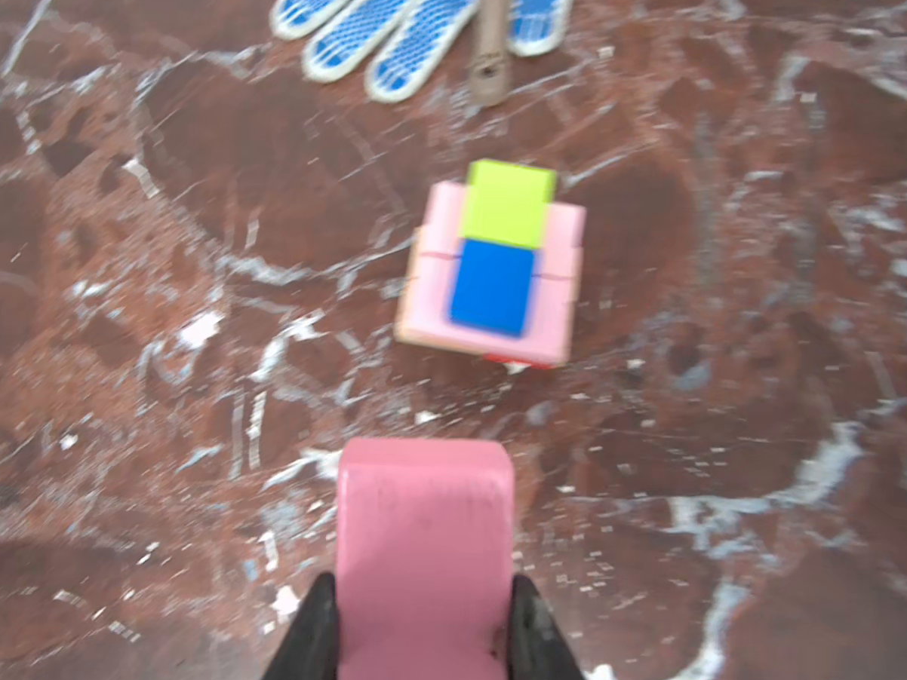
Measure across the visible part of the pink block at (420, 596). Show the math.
Physical size ≈ 2.8 cm
Edge pixels: (337, 596), (510, 598)
Size in pixels = √((510 - 337)² + (598 - 596)²) = 173 px
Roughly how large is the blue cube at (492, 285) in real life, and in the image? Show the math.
Physical size ≈ 3.0 cm
Edge pixels: (485, 329), (500, 244)
Size in pixels = √((500 - 485)² + (329 - 244)²) = 86 px
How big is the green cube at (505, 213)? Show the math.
Physical size ≈ 3.0 cm
Edge pixels: (500, 243), (514, 164)
Size in pixels = √((514 - 500)² + (243 - 164)²) = 80 px
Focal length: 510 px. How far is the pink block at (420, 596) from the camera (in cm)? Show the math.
Distance from the camera = focal length × physical size / size in pixels = 510 × 2.8 / 173 = 8.3 cm
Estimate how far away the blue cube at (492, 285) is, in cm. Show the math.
Distance from the camera = focal length × physical size / size in pixels = 510 × 3.0 / 86 = 17.8 cm
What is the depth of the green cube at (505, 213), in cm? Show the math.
Distance from the camera = focal length × physical size / size in pixels = 510 × 3.0 / 80 = 19.1 cm
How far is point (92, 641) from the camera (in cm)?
22.3
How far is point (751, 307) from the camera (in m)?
0.23
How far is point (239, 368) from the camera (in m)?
0.25
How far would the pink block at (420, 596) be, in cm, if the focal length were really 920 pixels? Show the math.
Distance from the camera = focal length × physical size / size in pixels = 920 × 2.8 / 173 = 14.9 cm
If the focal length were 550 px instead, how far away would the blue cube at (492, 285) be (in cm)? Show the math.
Distance from the camera = focal length × physical size / size in pixels = 550 × 3.0 / 86 = 19.2 cm
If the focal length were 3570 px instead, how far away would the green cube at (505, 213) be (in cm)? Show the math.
Distance from the camera = focal length × physical size / size in pixels = 3570 × 3.0 / 80 = 133.9 cm
